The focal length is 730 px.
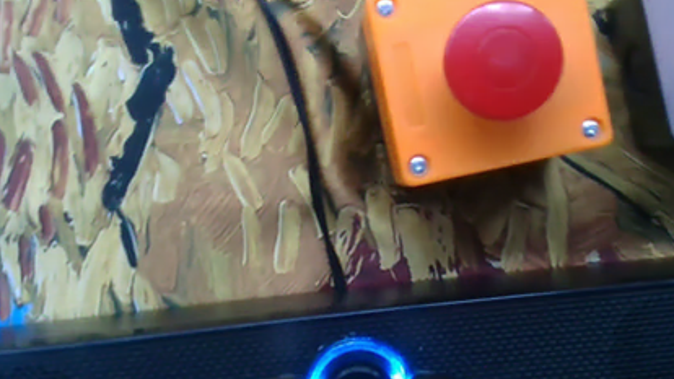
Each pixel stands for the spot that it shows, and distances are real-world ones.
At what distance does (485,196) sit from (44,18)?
20.3 centimetres

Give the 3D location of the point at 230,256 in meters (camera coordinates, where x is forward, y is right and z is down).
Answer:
(0.313, -0.045, 0.028)

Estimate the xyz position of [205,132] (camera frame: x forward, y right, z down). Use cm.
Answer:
(31.6, -5.6, -2.4)

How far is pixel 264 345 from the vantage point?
24.1cm

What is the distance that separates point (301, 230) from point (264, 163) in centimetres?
3.3

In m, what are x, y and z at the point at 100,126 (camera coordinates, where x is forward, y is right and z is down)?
(0.319, -0.101, -0.027)

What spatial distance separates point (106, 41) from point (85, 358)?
14.3 cm

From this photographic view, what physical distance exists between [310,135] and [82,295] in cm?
11.7

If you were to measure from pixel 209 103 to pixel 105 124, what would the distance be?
0.046 metres

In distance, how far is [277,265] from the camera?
12.28 inches

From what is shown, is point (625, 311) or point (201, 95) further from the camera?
point (201, 95)

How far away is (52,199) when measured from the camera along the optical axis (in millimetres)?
319

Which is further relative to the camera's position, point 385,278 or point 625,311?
point 385,278

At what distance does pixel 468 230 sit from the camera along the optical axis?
309 mm

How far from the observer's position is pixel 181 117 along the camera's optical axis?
317 millimetres

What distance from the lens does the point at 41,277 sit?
318 millimetres

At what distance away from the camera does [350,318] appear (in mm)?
243

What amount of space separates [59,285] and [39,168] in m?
0.051

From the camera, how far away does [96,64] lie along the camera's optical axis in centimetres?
32.1

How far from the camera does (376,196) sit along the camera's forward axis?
1.019ft

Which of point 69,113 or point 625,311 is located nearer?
point 625,311
